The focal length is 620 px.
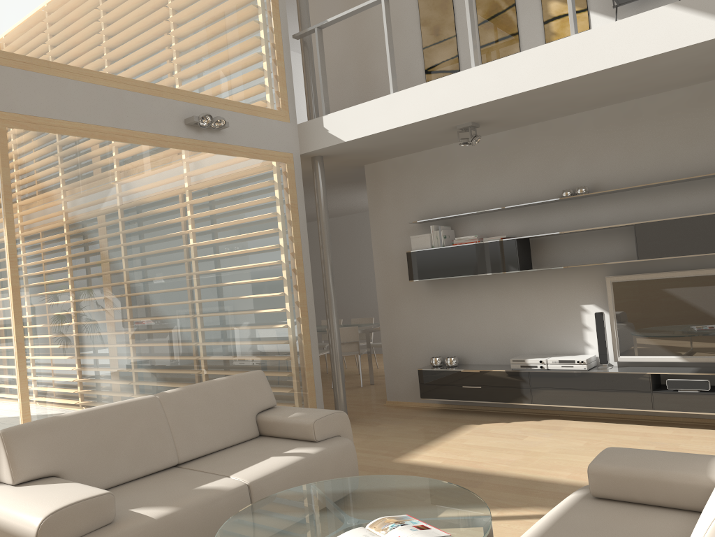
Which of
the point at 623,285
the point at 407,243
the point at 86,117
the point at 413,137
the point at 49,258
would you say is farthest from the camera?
the point at 407,243

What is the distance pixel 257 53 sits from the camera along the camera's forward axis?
576 cm

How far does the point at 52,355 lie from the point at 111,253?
0.81 metres

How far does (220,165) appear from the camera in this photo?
5305 millimetres

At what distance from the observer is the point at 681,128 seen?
16.4 feet

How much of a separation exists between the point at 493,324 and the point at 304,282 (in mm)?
1902

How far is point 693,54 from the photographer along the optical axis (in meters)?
4.14

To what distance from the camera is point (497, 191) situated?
6.00 metres

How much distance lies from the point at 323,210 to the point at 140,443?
326cm

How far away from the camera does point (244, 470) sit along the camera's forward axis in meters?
3.43

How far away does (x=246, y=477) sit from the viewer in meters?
3.33

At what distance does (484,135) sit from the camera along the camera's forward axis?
606 cm

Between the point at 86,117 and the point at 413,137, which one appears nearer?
the point at 86,117

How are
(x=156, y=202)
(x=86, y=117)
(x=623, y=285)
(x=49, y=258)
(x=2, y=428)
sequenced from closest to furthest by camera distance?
1. (x=2, y=428)
2. (x=49, y=258)
3. (x=86, y=117)
4. (x=156, y=202)
5. (x=623, y=285)

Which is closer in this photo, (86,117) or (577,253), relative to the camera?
(86,117)

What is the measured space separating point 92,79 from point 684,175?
461 centimetres

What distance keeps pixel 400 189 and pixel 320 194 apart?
97 cm

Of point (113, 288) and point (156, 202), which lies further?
point (156, 202)

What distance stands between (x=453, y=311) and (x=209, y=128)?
9.80ft

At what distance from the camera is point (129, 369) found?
4479mm

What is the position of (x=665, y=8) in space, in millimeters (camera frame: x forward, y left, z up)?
(4030, -2006, 1693)

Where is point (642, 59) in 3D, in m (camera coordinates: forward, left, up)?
(4.15, -1.91, 1.40)

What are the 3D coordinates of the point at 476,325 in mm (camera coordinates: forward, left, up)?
(6205, -1193, -570)
